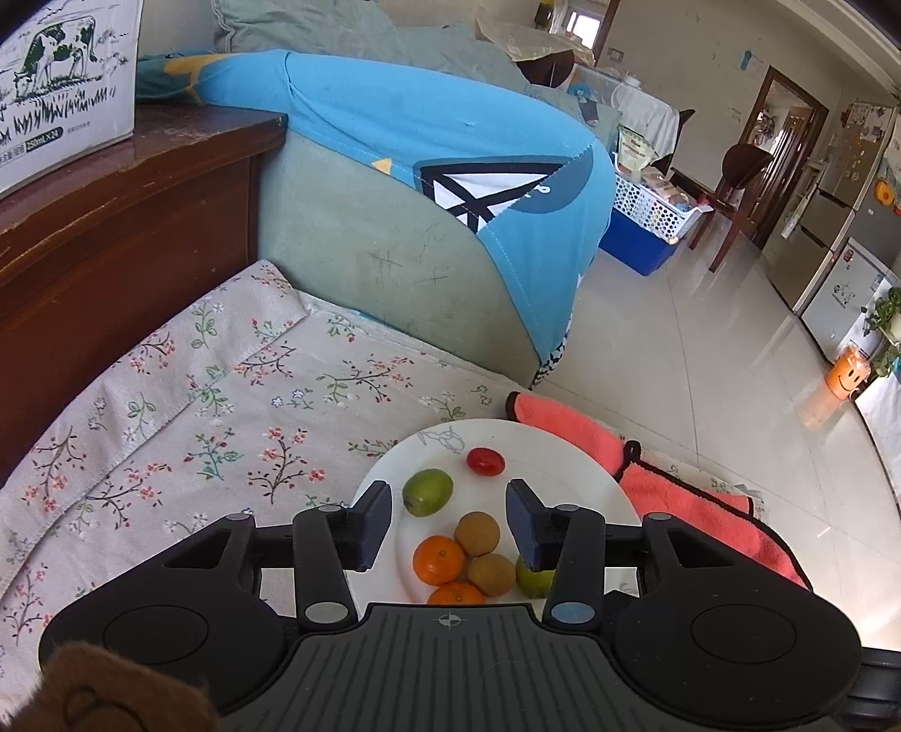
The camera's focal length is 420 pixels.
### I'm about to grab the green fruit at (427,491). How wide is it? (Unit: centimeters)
Approx. 3.4 cm.

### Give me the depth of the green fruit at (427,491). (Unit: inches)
Approx. 10.1 in.

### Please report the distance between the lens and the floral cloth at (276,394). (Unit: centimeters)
Approx. 31.3 cm.

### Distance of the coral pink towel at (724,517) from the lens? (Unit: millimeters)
Approx. 270 mm.

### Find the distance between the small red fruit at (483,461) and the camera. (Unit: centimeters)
Approx. 29.6 cm.

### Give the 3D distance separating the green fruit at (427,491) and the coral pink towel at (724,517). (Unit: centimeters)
Approx. 23.3 cm.

